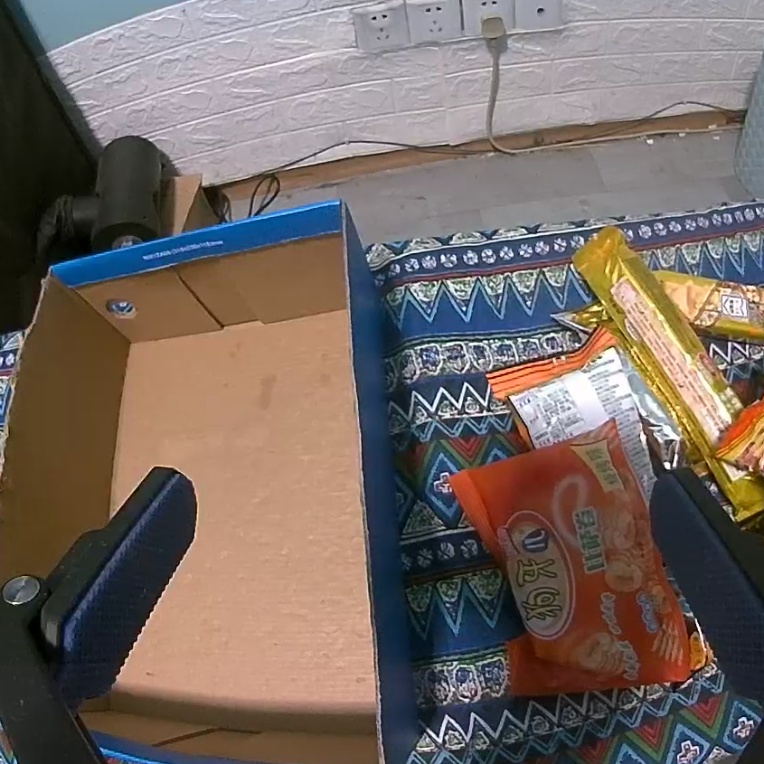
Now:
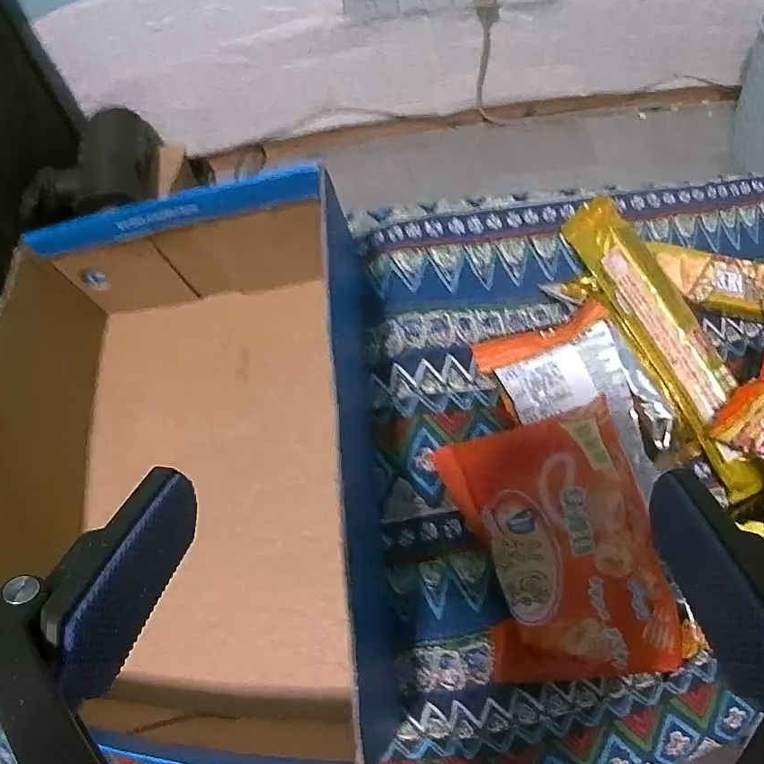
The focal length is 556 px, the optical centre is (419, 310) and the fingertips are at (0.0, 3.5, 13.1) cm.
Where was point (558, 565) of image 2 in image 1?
[570, 582]
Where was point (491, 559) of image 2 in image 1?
[506, 577]
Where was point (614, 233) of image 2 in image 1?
[622, 263]
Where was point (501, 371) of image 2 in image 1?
[515, 397]
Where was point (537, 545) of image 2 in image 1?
[551, 563]
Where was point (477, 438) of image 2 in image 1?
[493, 462]
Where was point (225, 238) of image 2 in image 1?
[248, 270]
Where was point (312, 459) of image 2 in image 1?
[339, 488]
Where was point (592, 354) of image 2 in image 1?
[602, 380]
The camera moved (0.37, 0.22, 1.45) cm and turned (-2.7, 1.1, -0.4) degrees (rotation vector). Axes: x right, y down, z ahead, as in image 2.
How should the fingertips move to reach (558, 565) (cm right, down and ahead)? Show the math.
Same point in image 1: (570, 582)
Lens distortion: too large to triangulate
Estimated depth ≈ 24.8 cm
Right of the camera ≈ 6.8 cm
Down from the camera ≈ 12.6 cm
Offset = (right, down, depth) − fingertips = (6.8, 12.6, 24.8) − (0.0, 3.5, 13.1) = (6.8, 9.1, 11.7) cm
Would closing now pinch that exact spot? no
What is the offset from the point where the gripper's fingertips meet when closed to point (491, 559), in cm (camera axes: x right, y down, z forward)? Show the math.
Same point in image 1: (506, 577)
Lens distortion: too large to triangulate
Estimated depth ≈ 28.5 cm
Right of the camera ≈ 4.0 cm
Down from the camera ≈ 13.8 cm
Offset = (right, down, depth) − fingertips = (4.0, 13.8, 28.5) − (0.0, 3.5, 13.1) = (4.0, 10.3, 15.4) cm
Would closing now pinch that exact spot? no
